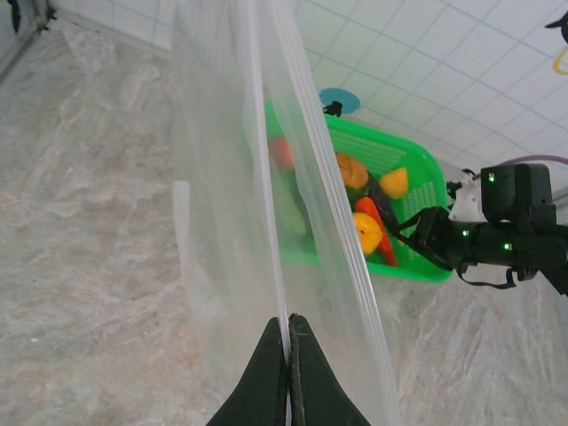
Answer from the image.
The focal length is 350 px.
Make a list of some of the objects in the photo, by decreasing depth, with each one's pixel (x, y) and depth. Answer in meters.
1. blue round object: [350, 102], 0.721 m
2. yellow round fruit: [394, 184], 0.664 m
3. green plastic basket: [382, 153], 0.652 m
4. yellow round fruit: [370, 234], 0.556 m

